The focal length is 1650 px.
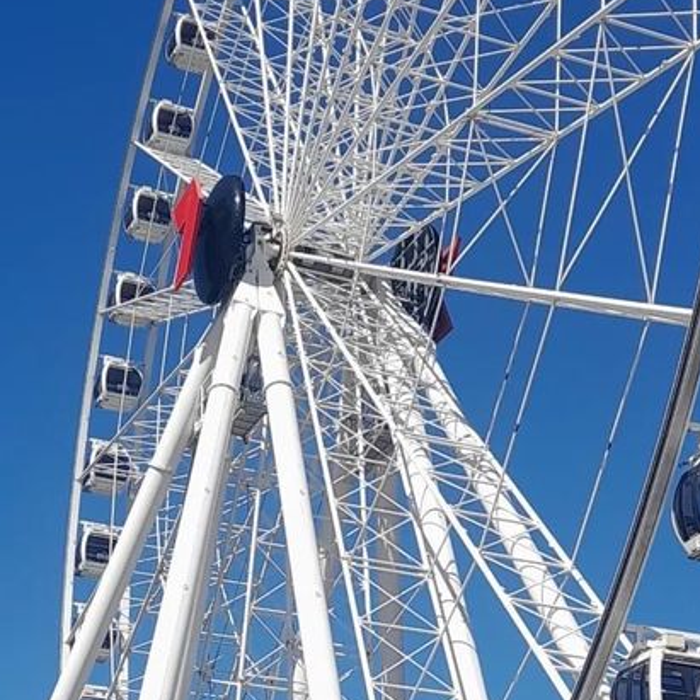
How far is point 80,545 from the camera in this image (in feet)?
91.7

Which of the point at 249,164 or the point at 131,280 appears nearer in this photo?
the point at 249,164

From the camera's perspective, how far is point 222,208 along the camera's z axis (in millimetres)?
20324

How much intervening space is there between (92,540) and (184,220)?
28.6 feet

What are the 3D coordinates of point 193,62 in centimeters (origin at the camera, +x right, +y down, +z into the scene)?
(-262, -481, 2754)

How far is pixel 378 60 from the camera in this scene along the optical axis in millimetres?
19950

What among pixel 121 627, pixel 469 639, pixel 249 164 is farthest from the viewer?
pixel 121 627

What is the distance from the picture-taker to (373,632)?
709 inches

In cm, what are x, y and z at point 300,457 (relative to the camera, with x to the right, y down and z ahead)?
(-52, 113, 1744)

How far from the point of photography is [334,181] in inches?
816

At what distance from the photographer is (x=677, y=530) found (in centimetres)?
1298

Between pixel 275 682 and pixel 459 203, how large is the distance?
6.42 metres

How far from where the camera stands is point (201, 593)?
17.7 m

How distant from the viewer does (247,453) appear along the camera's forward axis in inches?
839

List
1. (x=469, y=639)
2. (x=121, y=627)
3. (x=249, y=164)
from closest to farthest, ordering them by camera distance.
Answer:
(x=469, y=639) → (x=249, y=164) → (x=121, y=627)

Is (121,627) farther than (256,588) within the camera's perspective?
Yes

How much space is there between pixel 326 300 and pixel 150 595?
173 inches

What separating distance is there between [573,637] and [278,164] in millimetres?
8085

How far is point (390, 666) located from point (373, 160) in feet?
20.2

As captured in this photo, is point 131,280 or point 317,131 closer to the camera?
point 317,131

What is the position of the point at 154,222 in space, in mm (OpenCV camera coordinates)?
(-3419, -2231, 28808)

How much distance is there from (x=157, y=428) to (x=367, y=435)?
542cm

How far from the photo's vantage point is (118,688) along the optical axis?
22.7m
